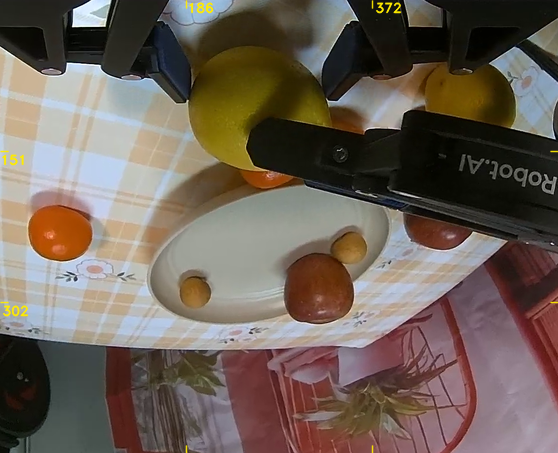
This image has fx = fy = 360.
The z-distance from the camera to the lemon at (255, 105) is 12.4 cm.
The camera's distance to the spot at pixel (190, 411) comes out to 80.8 cm.
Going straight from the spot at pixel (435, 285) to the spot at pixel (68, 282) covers 49.9 cm.
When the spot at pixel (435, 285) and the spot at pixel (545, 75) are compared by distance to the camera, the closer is the spot at pixel (545, 75).
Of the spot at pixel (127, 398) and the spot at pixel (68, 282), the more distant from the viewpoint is the spot at pixel (127, 398).
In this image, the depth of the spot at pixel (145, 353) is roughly 92.1 cm.
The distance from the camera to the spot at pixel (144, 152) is 19.5 cm.
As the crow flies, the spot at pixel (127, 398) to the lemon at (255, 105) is 99.3 cm.
